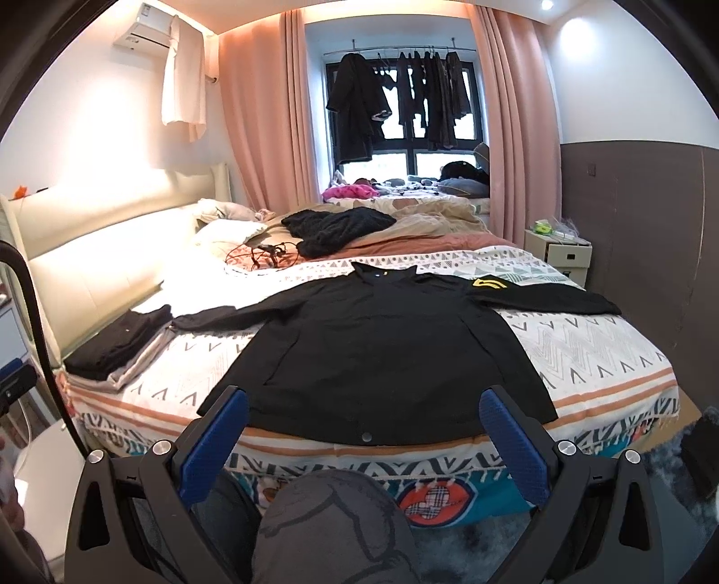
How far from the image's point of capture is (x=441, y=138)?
1997mm

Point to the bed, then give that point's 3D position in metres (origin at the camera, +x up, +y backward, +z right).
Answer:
(598, 346), at (-0.089, -0.458, 0.541)

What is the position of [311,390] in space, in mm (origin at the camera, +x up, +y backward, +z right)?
(-133, -427, -82)

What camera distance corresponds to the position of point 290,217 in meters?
1.581

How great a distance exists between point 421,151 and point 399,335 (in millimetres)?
2664

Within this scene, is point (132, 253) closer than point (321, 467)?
No

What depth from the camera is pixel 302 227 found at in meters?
1.488

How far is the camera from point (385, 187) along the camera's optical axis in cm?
229.2

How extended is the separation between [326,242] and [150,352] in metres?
0.897

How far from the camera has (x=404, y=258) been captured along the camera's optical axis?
1134 mm

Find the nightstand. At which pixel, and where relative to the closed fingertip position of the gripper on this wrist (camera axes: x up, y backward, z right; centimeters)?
(560,254), offset (38.7, -132.4, 129.5)

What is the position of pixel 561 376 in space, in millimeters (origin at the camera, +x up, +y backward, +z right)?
(-127, -404, 370)

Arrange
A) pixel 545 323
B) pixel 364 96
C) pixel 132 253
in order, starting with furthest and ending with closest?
pixel 364 96, pixel 132 253, pixel 545 323

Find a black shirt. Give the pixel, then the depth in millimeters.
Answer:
(382,355), 519 millimeters

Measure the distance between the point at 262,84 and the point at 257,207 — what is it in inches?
39.80

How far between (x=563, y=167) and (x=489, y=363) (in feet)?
7.074

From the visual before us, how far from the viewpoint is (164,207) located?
1241mm

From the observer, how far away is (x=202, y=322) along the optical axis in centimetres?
69.7

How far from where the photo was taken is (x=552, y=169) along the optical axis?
1.552 metres

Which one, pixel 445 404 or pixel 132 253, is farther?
pixel 132 253
